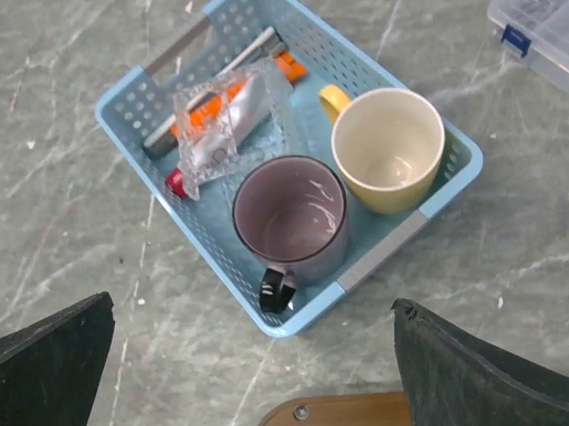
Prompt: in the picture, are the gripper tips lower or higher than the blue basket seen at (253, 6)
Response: Lower.

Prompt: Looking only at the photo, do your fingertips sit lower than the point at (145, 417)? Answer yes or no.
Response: No.

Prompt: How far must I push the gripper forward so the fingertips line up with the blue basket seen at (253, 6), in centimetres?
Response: 41.3 centimetres.

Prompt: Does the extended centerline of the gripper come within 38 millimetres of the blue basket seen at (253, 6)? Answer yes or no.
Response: No.

